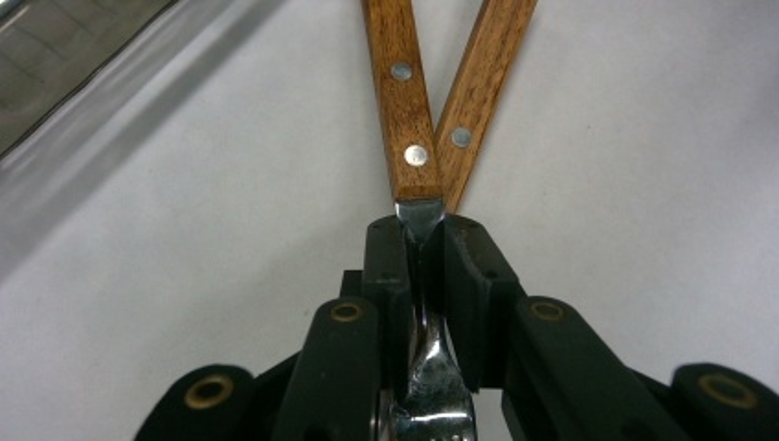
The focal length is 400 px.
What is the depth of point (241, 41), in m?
0.129
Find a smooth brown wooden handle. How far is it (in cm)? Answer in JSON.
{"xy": [401, 92], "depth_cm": 9.5}
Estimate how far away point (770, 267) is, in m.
0.127
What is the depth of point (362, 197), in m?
0.121
